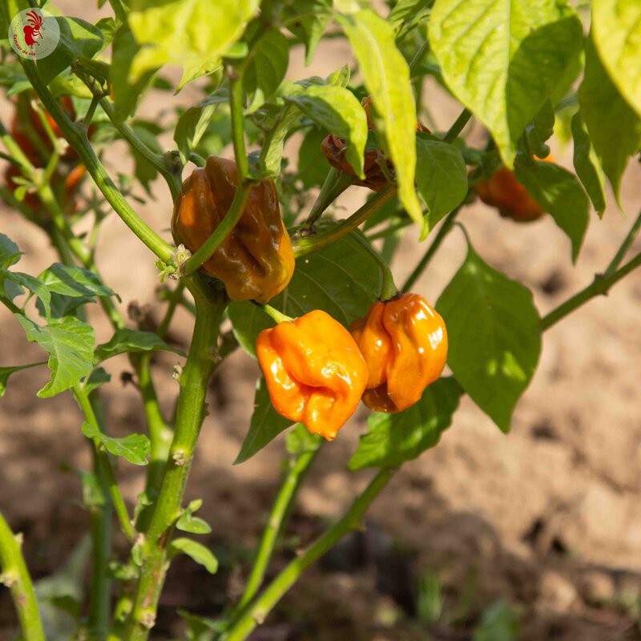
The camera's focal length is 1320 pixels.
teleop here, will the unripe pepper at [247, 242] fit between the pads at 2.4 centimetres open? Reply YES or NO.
NO

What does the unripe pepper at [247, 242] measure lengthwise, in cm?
5.4 centimetres

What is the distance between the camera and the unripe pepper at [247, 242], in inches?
18.7 inches

